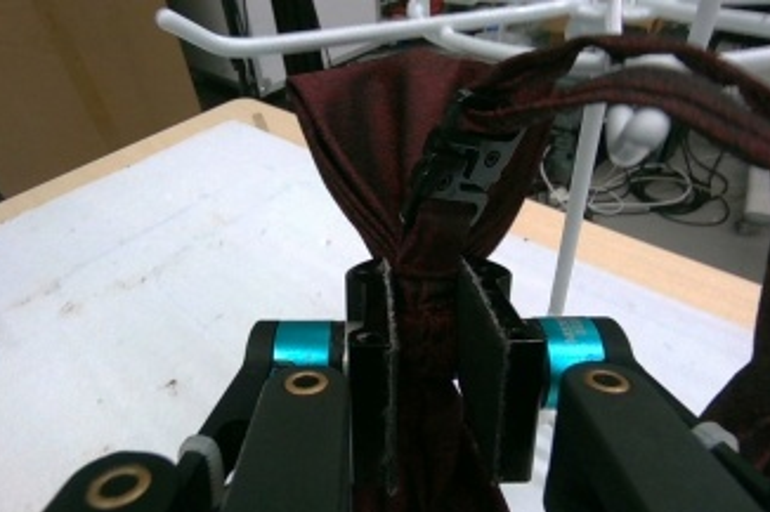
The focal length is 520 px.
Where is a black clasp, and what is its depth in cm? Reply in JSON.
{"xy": [466, 159], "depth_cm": 9.5}
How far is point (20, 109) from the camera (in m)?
1.60
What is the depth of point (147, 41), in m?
1.72
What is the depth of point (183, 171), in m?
0.52
